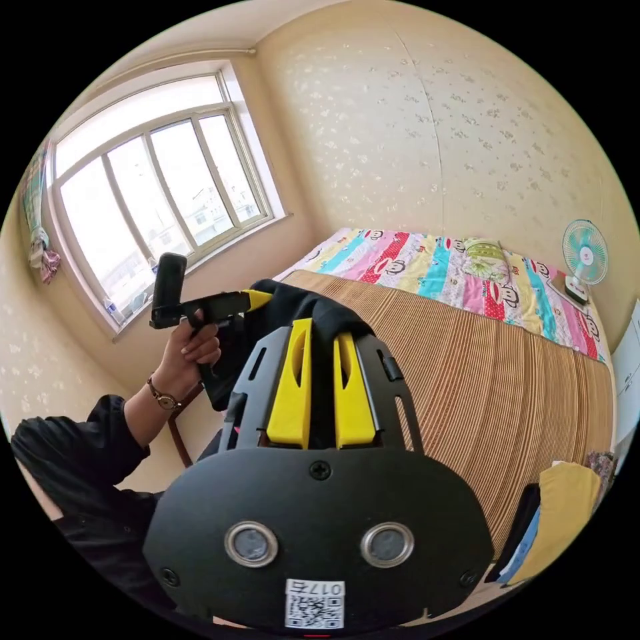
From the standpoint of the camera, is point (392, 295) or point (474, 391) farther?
point (392, 295)

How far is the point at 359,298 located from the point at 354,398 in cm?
74.0

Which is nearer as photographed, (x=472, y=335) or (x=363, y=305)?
(x=472, y=335)

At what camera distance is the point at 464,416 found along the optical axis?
0.365m

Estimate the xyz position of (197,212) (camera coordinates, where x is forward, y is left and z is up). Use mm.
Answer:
(1054, 905, 850)

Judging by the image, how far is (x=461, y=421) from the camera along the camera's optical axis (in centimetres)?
36.1

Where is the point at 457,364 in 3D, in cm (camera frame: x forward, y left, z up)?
(46.2, -40.1, -10.6)

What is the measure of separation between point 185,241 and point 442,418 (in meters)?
1.671

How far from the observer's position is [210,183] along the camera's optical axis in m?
1.032

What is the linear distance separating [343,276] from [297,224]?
95.3 cm

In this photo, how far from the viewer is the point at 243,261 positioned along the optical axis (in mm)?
1343

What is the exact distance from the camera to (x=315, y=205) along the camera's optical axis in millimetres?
1476

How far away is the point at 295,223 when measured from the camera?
152.6cm

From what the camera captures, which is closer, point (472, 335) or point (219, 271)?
point (472, 335)

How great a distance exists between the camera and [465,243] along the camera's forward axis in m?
0.831

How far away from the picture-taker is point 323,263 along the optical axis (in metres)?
1.097

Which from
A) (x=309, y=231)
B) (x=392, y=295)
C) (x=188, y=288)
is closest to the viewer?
(x=392, y=295)

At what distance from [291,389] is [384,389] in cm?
3.9

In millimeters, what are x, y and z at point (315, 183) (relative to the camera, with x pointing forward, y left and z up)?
(1312, 47, 1220)

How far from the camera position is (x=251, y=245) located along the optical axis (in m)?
1.341

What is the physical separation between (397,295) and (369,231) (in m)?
0.792

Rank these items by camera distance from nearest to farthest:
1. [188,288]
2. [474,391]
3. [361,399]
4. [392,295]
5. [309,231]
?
[361,399] < [474,391] < [392,295] < [188,288] < [309,231]

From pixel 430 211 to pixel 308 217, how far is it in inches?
42.88
